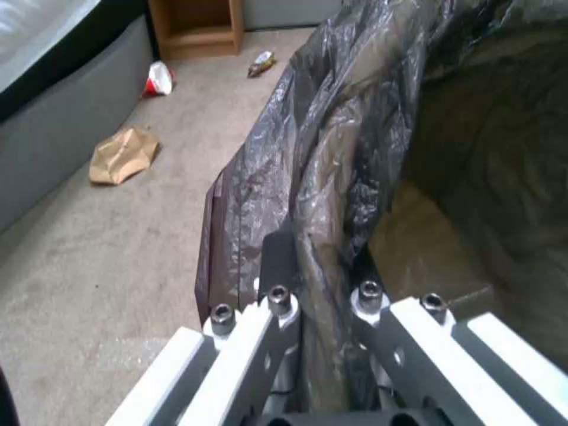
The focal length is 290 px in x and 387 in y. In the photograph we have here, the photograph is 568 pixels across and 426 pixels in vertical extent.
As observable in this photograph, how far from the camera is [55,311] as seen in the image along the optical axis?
58.0cm

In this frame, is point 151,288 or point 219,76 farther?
point 219,76

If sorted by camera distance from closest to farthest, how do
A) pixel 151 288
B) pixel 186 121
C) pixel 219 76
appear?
pixel 151 288 → pixel 186 121 → pixel 219 76

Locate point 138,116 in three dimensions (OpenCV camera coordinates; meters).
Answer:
(-0.571, -0.293, 1.133)

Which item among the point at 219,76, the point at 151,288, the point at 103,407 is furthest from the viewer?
the point at 219,76

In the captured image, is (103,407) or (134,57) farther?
(134,57)

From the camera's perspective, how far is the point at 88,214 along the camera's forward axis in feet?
2.516

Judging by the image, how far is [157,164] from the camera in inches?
35.95

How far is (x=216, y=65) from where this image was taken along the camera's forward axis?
1447 mm

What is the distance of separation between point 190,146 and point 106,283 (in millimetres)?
459

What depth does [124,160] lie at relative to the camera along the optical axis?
2.906 feet

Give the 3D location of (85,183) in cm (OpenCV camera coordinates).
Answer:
(-59.0, -7.1, 85.3)

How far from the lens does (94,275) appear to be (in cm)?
63.7

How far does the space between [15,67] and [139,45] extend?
1.945 feet

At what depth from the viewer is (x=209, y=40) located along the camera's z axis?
150.4 centimetres

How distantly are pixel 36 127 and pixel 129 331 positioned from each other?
1.825ft

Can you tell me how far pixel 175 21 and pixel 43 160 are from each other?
1.056 meters

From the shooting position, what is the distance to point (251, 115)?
109.7 cm

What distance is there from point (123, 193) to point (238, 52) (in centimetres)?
93.7

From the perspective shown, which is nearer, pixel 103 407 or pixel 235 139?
pixel 103 407

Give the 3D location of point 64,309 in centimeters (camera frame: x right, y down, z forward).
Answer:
(-44.8, 14.3, 58.4)

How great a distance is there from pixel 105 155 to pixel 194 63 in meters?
0.780

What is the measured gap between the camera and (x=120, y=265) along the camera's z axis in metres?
0.653
